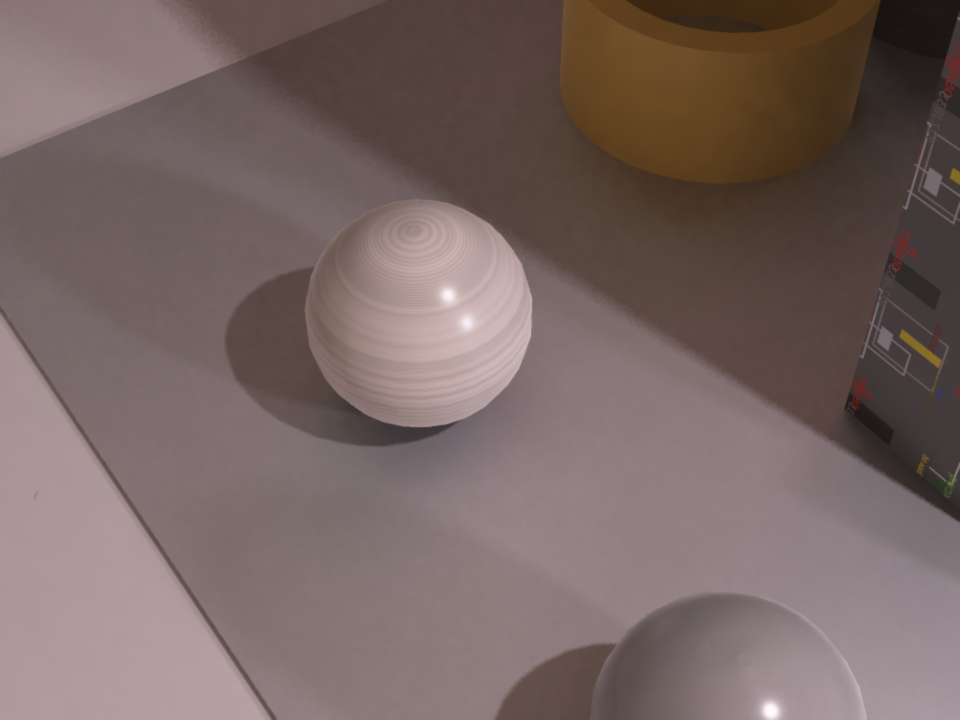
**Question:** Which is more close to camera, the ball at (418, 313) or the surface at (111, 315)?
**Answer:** The ball at (418, 313) is the nearer one.

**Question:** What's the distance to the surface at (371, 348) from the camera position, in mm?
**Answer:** Estimated at 337mm.

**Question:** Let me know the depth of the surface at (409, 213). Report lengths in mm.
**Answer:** I'd say 346mm.

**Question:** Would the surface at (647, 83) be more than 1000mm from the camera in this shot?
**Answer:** No.

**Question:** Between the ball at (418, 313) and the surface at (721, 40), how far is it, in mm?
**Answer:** Roughly 133mm in a straight line.

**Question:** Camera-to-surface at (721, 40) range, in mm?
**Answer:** It's about 404mm away.

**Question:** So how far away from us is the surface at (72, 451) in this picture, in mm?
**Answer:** That's 373mm.

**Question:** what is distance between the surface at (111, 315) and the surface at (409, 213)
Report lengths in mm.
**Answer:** They're about 104mm apart.

